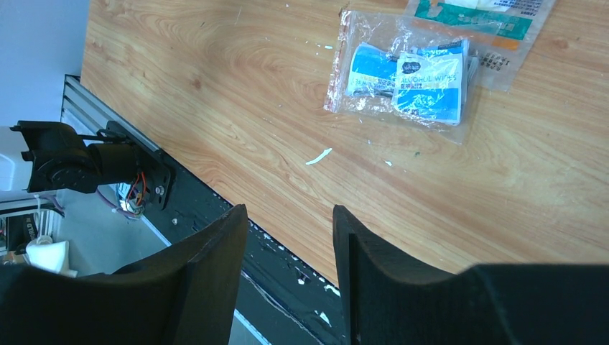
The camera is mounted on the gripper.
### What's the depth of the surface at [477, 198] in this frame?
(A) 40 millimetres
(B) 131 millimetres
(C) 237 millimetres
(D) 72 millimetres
C

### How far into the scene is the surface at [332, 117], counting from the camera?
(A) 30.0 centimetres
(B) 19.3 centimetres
A

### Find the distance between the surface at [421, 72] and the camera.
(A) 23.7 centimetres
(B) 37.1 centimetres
A

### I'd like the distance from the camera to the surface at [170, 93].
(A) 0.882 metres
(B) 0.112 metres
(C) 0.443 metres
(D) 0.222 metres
C

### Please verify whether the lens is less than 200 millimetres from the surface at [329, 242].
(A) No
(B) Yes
A

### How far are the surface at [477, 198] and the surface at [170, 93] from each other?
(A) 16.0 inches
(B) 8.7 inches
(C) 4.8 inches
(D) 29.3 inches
A

